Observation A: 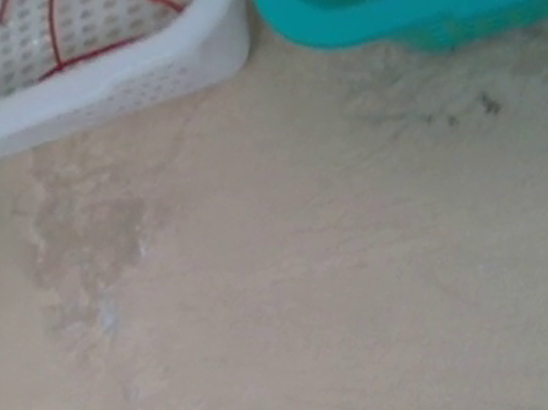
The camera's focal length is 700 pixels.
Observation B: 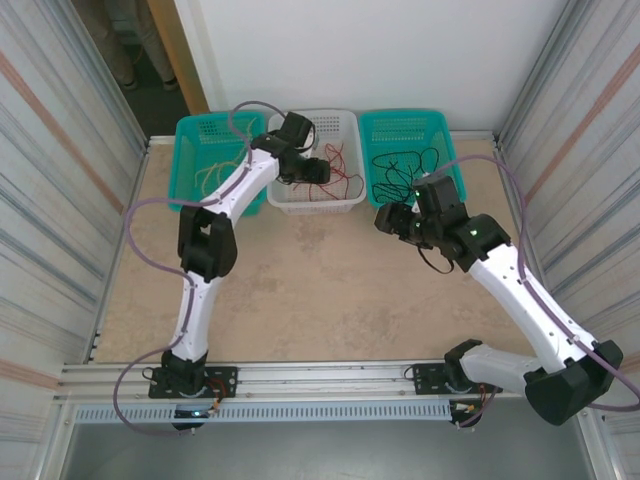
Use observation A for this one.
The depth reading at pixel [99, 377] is 36 centimeters.
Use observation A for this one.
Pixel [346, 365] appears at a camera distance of 32 centimeters.
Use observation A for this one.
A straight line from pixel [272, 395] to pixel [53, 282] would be 15 centimeters long.
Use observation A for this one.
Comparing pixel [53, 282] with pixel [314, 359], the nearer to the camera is pixel [314, 359].
